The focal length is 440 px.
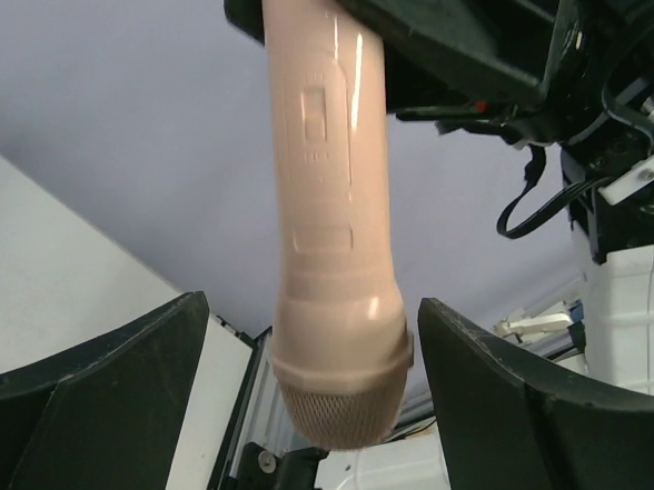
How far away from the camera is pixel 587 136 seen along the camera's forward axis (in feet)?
0.752

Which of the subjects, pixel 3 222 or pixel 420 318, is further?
pixel 3 222

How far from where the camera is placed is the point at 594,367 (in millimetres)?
315

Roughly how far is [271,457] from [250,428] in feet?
0.161

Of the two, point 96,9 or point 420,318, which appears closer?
point 420,318

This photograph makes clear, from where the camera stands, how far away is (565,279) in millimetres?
668

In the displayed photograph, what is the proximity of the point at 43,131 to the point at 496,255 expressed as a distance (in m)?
0.657

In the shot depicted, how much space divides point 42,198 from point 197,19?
30.6 cm

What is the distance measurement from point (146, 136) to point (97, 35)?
0.126 m

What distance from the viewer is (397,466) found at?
0.411 metres

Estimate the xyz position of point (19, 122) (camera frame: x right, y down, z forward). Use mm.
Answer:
(-408, -162, 575)

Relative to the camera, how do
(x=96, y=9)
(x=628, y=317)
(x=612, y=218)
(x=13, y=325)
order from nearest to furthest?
(x=612, y=218) → (x=628, y=317) → (x=13, y=325) → (x=96, y=9)

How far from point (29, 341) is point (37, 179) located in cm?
26.8

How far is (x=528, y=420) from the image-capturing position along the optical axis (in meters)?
0.068

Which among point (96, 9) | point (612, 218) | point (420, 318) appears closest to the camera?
point (420, 318)

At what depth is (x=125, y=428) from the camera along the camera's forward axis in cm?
9.1

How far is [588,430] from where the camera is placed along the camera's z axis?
2.07 inches

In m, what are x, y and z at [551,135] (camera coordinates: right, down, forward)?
(0.120, -0.059, 0.234)

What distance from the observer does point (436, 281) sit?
26.93 inches

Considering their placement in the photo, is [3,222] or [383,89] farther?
[3,222]

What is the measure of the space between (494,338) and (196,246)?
0.612m

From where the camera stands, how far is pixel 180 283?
2.323 feet

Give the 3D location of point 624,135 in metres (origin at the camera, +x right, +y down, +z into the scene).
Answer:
(0.143, -0.053, 0.210)
